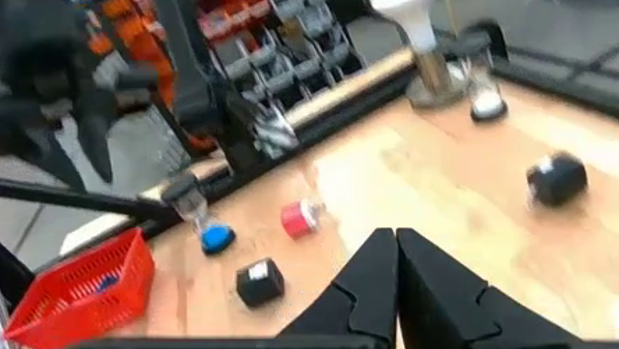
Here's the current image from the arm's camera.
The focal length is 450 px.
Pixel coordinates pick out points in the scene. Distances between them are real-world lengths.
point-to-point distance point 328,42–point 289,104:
0.39 m
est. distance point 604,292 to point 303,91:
2.25 m
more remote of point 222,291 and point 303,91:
point 303,91
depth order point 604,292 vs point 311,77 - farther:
point 311,77
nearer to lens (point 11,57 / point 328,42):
point 11,57
